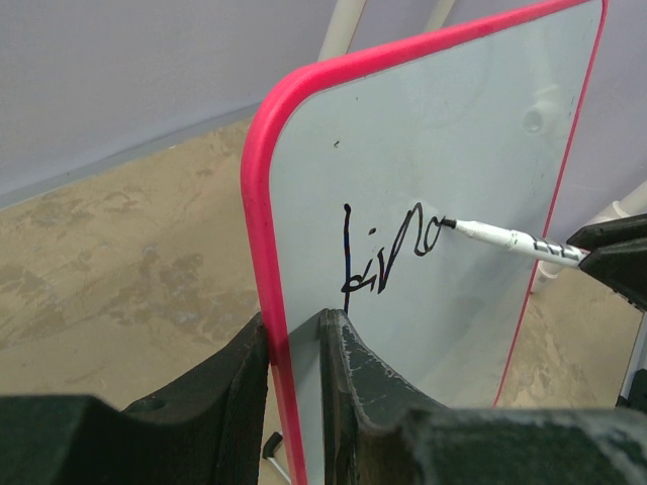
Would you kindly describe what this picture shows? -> Black grippers are around a whiteboard with a pink border, and one holds a white marker whose tip is at the end of some black handwriting.
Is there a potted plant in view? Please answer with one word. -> No
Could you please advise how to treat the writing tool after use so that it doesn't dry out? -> Put its cap back on tightly.
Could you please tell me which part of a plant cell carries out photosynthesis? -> The chloroplast
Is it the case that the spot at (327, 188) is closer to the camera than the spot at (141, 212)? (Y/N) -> Y
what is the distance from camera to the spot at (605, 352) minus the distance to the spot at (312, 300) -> About 496 millimetres.
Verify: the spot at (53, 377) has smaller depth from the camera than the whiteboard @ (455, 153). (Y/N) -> N
